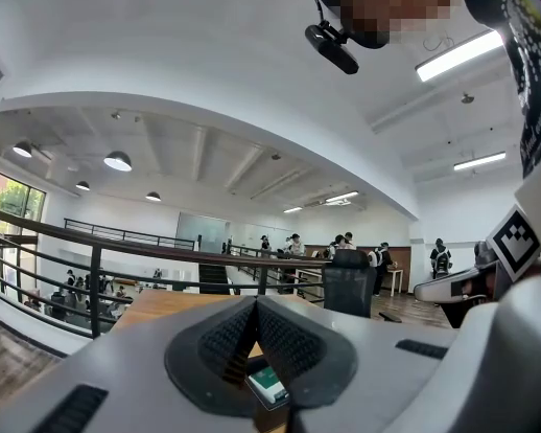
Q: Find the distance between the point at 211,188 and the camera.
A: 6.064 m
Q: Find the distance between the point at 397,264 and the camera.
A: 3.993 m
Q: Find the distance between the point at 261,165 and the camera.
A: 4.721 m
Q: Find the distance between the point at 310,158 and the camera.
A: 1.744 m
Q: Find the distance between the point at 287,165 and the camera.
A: 4.577 m
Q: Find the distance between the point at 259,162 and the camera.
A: 4.569 m
